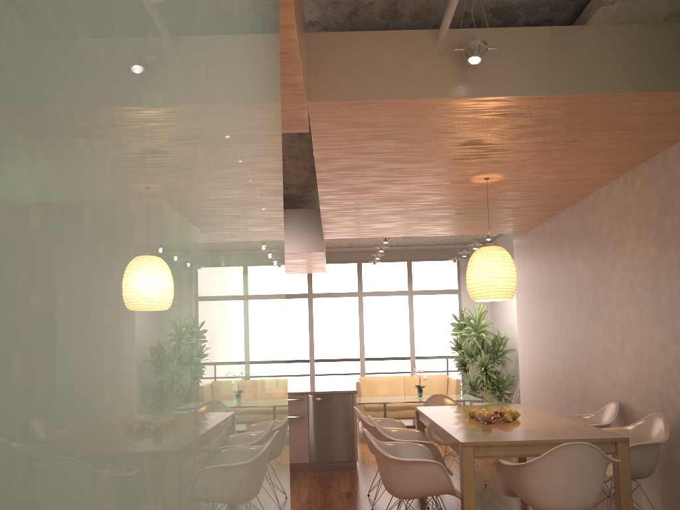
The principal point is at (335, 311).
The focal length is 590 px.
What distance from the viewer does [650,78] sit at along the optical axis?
3301 millimetres

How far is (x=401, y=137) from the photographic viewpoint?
153 inches

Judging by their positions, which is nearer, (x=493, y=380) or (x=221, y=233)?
(x=221, y=233)

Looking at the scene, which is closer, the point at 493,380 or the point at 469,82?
the point at 469,82

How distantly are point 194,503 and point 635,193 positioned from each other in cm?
512

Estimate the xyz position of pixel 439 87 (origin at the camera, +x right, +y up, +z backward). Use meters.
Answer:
(0.58, 1.26, -3.30)

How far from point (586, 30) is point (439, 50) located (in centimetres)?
84

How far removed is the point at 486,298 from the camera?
4754 millimetres

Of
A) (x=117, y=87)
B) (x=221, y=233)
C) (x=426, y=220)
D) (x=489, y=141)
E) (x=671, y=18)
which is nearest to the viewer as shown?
(x=117, y=87)

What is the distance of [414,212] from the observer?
617 centimetres

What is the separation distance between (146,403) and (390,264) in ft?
38.5

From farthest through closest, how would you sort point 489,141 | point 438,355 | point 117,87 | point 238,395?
point 438,355
point 489,141
point 238,395
point 117,87

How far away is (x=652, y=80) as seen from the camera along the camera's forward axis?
3301mm

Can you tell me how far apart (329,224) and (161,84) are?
6286 mm

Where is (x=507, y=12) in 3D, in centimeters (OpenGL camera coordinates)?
(104, 180, -354)

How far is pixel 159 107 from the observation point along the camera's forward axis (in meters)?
0.39

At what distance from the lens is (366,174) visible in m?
4.74

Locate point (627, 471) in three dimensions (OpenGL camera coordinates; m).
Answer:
(1.77, -0.97, -3.56)

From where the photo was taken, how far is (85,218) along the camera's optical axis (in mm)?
270

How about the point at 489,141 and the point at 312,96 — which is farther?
the point at 489,141

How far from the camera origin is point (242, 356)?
717 mm

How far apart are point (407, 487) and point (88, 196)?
3651 millimetres

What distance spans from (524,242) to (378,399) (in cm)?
327
